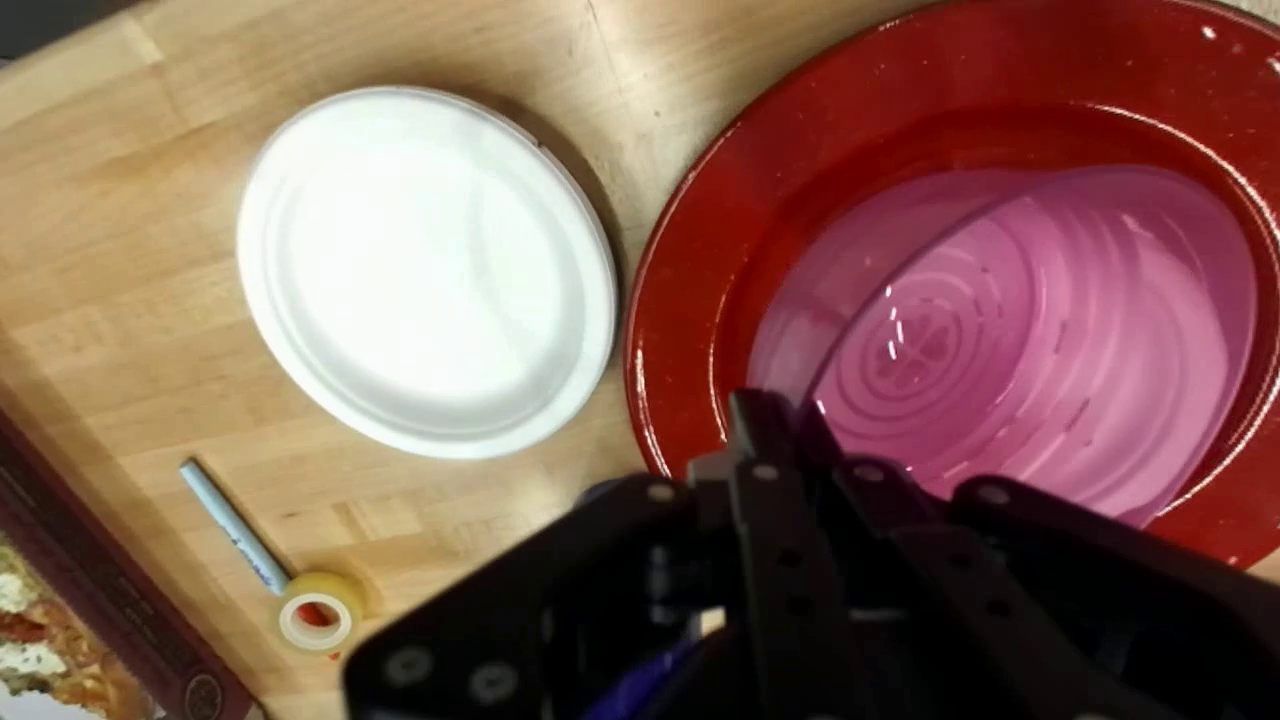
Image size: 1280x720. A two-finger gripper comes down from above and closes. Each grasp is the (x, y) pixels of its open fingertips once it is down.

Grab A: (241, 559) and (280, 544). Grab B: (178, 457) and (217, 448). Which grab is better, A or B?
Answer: A

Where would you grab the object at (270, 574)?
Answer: [[290, 555], [354, 646]]

